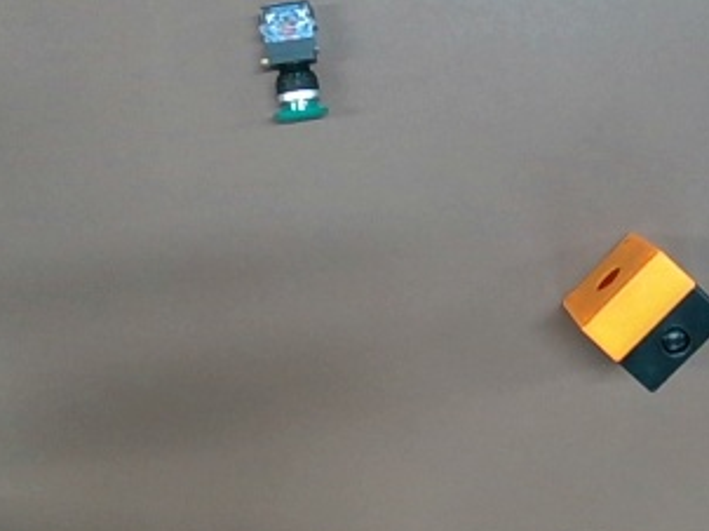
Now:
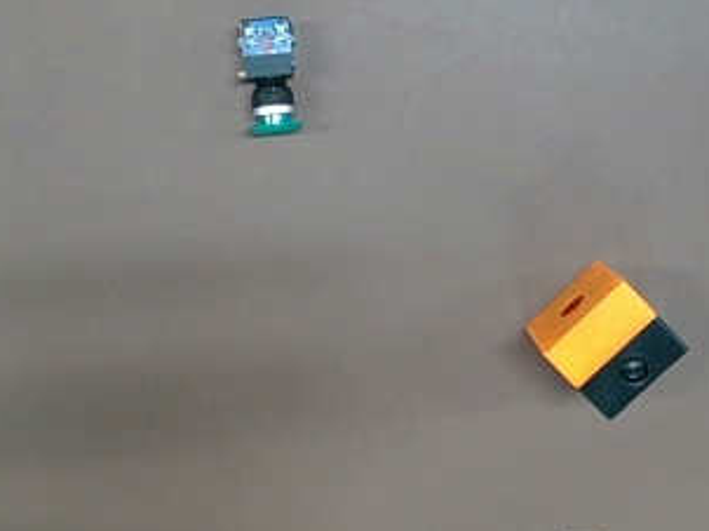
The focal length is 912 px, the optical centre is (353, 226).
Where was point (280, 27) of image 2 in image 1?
[301, 11]
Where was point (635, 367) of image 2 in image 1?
[675, 338]
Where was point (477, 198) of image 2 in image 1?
[508, 175]
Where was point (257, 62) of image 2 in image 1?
[279, 48]
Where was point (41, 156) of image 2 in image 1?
[69, 153]
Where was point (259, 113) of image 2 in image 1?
[284, 100]
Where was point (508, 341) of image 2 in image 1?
[545, 318]
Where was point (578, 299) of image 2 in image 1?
[615, 272]
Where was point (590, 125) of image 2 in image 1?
[619, 95]
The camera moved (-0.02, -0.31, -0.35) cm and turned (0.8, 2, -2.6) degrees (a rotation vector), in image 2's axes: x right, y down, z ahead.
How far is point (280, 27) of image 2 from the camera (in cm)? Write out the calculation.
Same point in image 1: (301, 11)
Lens distortion: small
Without the rotation = (301, 11) rotated by (-0.8, -2, 2.6) degrees = (279, 21)
Disparity in y = 21 − 27 = -6 px, too small to triangulate
Estimated depth ≈ 61.9 cm
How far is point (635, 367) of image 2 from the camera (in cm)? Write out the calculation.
Same point in image 1: (675, 338)
Lens distortion: small
Without the rotation = (675, 338) rotated by (-0.8, -2, 2.6) degrees = (635, 363)
Disparity in y = 363 − 367 = -4 px, too small to triangulate
Estimated depth ≈ 59.6 cm
